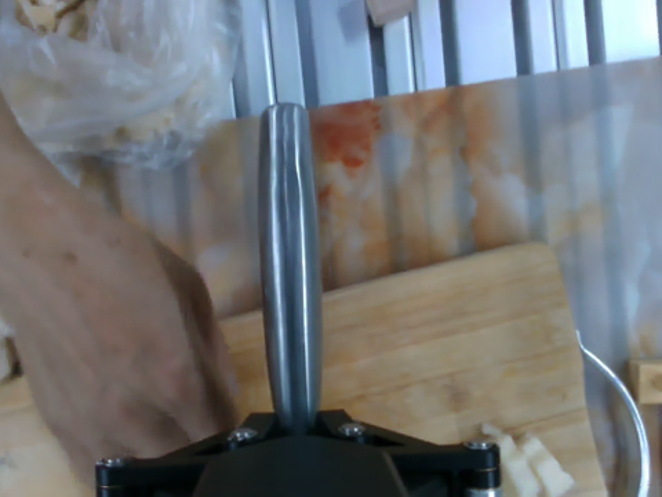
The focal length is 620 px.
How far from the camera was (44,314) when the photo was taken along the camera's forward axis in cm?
22.3

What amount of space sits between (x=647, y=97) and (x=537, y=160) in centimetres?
7.0

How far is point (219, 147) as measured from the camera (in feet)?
1.175

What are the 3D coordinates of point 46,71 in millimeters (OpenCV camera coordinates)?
(-144, -89, 311)

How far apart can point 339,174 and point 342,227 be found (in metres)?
0.030

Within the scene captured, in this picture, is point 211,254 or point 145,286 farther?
point 211,254

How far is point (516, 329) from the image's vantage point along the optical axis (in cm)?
34.4

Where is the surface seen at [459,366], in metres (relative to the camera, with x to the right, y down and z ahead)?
(0.071, 0.065, 0.345)

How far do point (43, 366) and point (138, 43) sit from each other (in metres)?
0.162

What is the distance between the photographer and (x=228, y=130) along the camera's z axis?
1.174 ft

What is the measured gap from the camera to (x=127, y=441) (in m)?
0.231

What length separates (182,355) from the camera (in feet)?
0.739

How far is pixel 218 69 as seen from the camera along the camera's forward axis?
338 millimetres

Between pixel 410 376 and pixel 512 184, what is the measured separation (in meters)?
0.123

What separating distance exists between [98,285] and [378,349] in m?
0.171

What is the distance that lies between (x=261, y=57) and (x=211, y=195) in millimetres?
84

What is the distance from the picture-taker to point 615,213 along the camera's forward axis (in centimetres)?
36.1

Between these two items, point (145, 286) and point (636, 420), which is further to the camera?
point (636, 420)

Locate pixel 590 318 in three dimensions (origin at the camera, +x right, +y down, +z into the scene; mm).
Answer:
(148, 40, 363)

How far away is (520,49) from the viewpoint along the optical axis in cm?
35.9
